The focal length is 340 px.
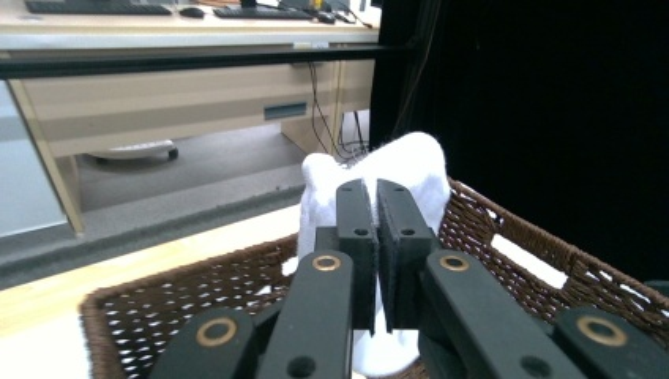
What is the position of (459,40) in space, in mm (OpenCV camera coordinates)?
(533, -624, 1430)

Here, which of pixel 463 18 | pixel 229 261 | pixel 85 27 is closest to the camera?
pixel 229 261

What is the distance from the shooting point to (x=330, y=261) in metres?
0.072

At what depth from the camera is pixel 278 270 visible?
322mm

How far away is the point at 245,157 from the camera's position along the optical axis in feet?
6.347

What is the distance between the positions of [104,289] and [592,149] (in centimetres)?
136.4

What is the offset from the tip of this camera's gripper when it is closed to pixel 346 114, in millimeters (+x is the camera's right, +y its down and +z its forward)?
(62, -421, 1797)

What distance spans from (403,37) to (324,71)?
0.377m

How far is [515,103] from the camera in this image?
1313 millimetres

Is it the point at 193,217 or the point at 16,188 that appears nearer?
the point at 16,188

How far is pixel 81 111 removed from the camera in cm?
113.8

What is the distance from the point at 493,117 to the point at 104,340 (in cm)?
148.8

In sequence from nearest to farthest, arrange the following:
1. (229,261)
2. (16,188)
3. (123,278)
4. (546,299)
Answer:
(229,261)
(546,299)
(123,278)
(16,188)

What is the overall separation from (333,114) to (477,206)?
4.605 ft

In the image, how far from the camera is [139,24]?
1.136m

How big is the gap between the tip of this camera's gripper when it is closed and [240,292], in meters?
0.232

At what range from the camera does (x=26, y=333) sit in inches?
13.14

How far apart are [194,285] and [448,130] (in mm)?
1525

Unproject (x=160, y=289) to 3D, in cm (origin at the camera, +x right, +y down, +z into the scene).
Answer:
(-13.2, 7.7, 25.8)

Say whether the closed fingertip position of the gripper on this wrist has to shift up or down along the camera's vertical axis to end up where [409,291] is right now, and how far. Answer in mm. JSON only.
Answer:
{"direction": "down", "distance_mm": 18}

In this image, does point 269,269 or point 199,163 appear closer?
point 269,269

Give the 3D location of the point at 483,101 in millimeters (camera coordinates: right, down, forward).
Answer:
(629, -363, 1425)

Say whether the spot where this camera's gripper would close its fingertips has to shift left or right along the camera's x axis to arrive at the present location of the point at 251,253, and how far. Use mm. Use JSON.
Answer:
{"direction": "left", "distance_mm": 81}

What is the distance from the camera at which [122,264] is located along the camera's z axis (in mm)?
432

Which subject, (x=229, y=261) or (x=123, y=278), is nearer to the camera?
(x=229, y=261)

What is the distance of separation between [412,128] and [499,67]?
42.2 cm

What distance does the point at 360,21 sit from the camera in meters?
1.661
